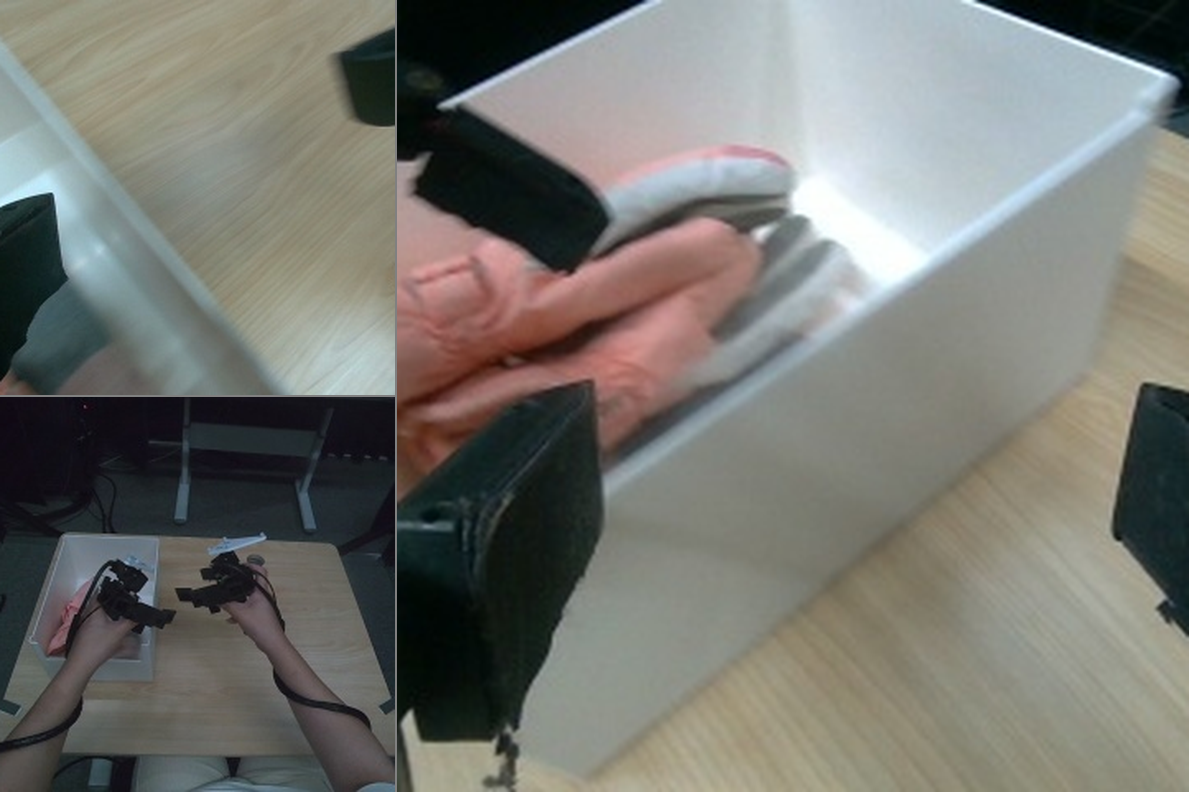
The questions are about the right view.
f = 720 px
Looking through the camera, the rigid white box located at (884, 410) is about 23.1 centimetres away.
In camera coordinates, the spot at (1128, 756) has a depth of 24.6 centimetres.
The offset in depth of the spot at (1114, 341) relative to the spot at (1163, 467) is 26.1 centimetres.
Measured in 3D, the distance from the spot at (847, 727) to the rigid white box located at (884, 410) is 12.2 centimetres.
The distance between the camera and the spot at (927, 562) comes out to 29.6 centimetres.
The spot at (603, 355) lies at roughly 27.6 centimetres from the camera.
